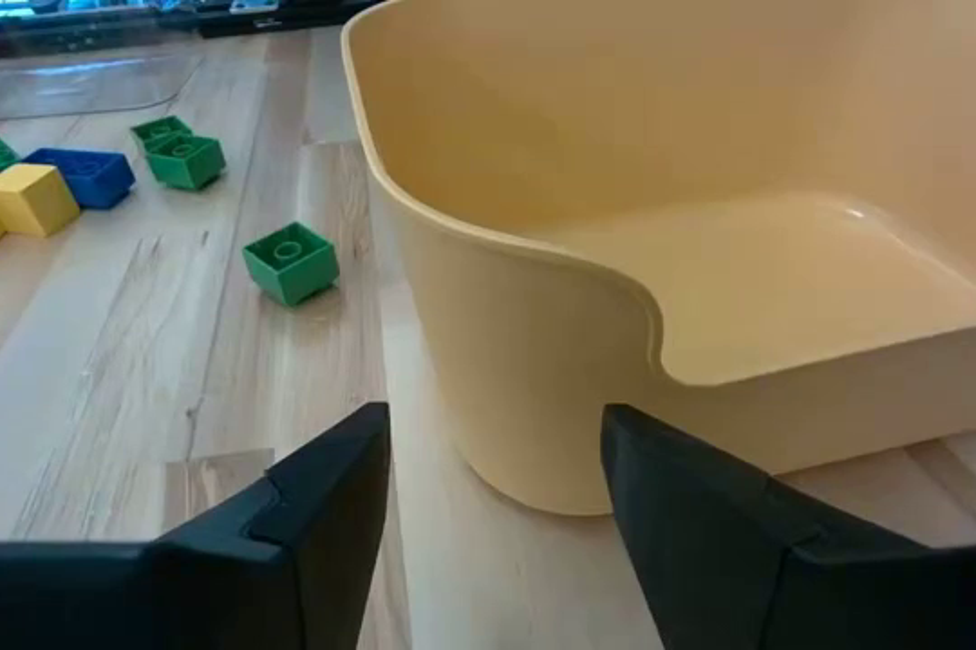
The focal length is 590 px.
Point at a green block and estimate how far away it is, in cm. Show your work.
Pixel: (290, 259)
Opposite edges: (257, 282), (331, 245)
Apparent size = √((331 - 257)² + (282 - 245)²) = 83 px
Real size ≈ 3.7 cm
Distance = focal length × real size / apparent size = 590 × 3.7 / 83 = 26.3 cm
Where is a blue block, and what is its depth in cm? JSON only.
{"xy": [93, 170], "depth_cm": 32.6}
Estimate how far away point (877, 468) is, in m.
0.186
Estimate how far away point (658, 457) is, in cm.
8.3
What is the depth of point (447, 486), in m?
0.185
